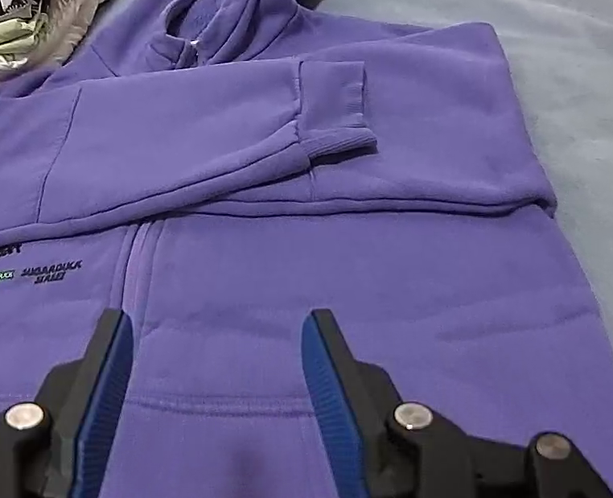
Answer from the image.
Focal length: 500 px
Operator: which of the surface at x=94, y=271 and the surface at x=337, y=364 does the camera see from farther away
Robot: the surface at x=94, y=271
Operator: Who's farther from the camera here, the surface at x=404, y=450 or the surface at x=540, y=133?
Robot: the surface at x=540, y=133
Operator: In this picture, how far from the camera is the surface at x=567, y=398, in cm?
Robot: 19.7 cm
